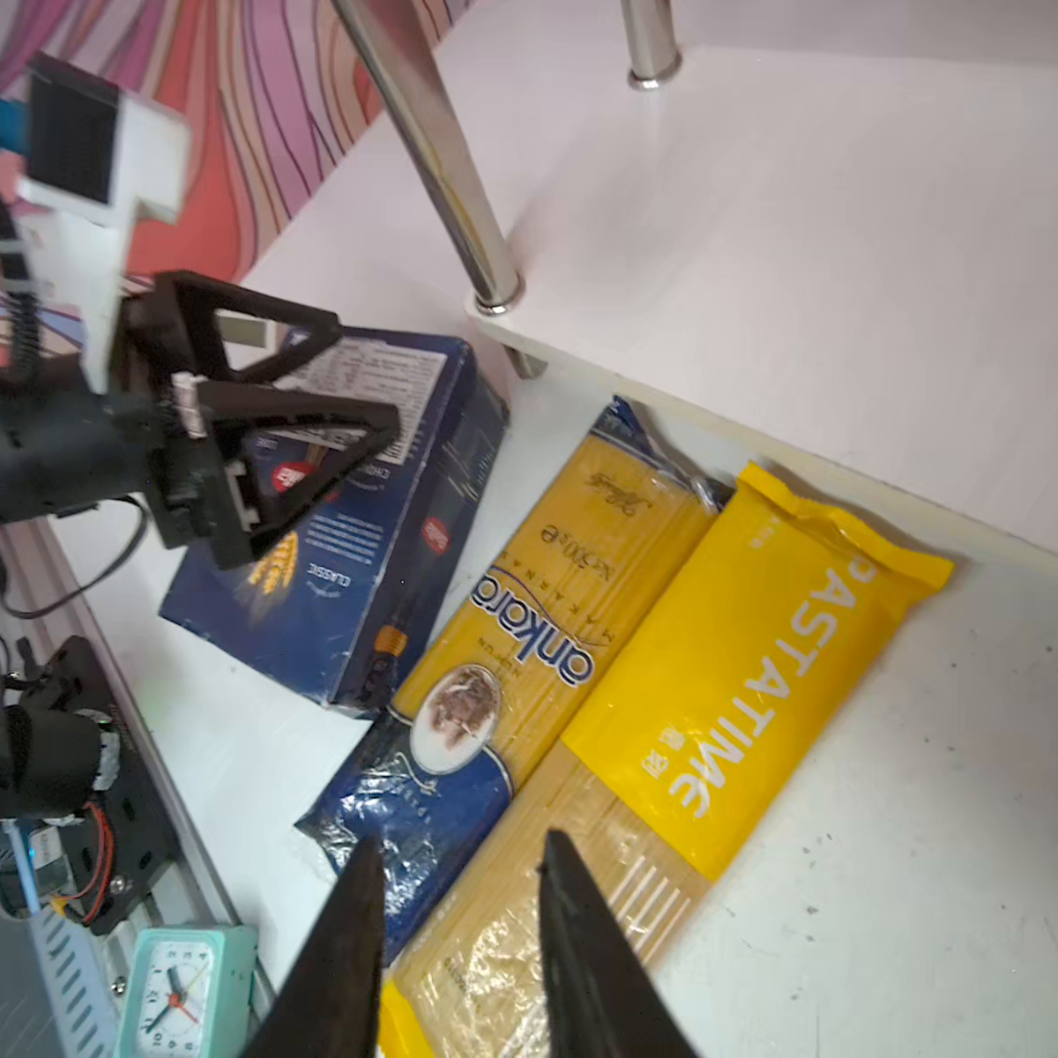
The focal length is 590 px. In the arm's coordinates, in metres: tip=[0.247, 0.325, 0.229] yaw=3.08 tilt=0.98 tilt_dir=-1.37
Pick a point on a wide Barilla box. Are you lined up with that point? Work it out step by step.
Wide Barilla box: pixel (323, 614)
Spot straight below the gripper: (624, 857)
Offset right in the image ≈ -0.134 m
Offset up in the image ≈ 0.103 m
Image right, in the arm's axes = (cos(yaw), sin(yaw)) = (cos(3.08), sin(3.08)) = (-0.998, 0.062)
Image up, in the arm's axes = (-sin(yaw), cos(yaw)) = (-0.062, -0.998)
Move = offset right × image right + offset up × image up = -0.134 × (-0.998, 0.062) + 0.103 × (-0.062, -0.998) = (0.127, -0.111) m
Target = tip + move = (0.247, 0.325) + (0.127, -0.111) = (0.374, 0.214) m
Distance to move = √(0.127² + (-0.111)²) = 0.169 m
Lined up (within 0.02 m)? 0.169 ≥ 0.02, so no
